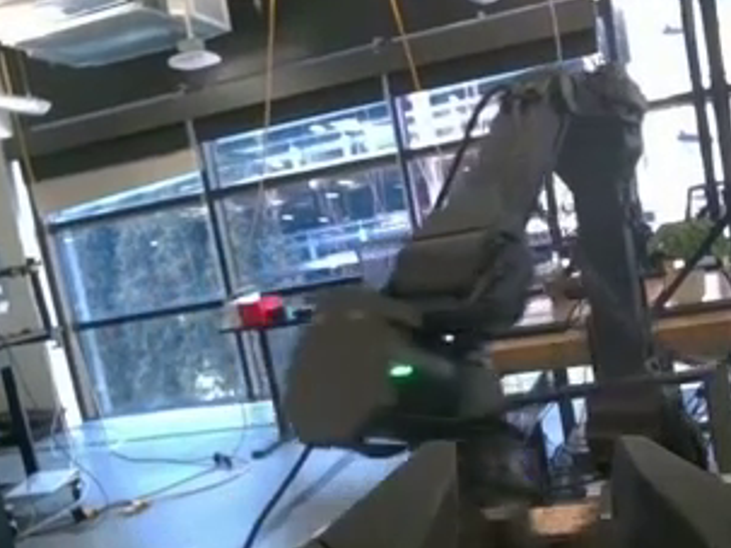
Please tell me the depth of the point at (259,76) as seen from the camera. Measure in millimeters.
4857 mm.
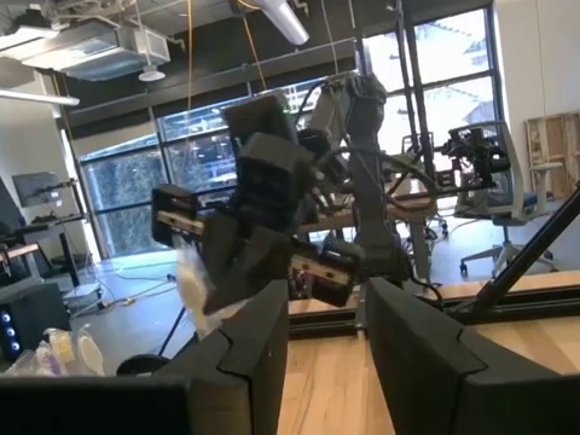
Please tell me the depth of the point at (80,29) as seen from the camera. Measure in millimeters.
3741 mm.
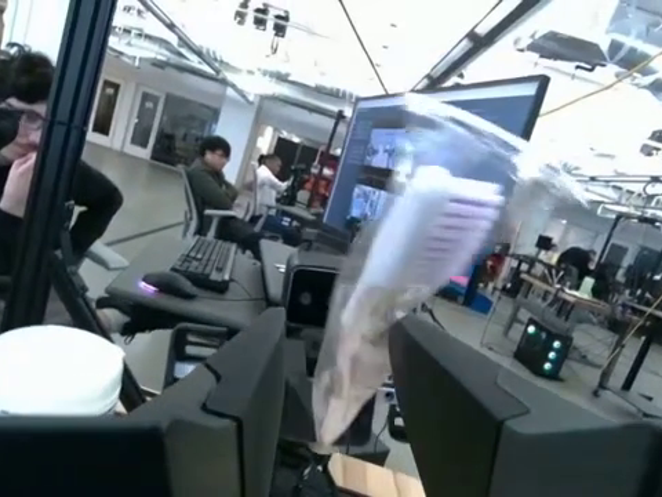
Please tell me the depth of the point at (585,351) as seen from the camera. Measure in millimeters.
5067 mm.
